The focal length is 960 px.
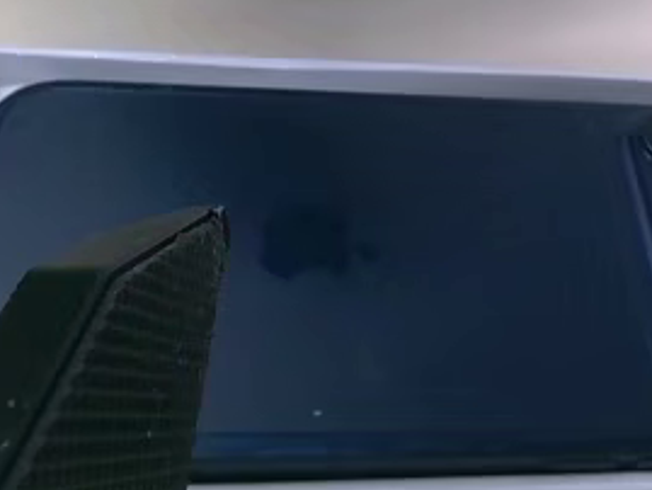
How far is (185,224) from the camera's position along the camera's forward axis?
9.2 cm

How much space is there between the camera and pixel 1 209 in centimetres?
17.9

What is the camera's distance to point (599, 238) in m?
0.174

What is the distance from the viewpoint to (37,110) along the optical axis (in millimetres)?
197

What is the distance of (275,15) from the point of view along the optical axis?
24.1 cm

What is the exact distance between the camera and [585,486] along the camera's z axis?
0.478 ft
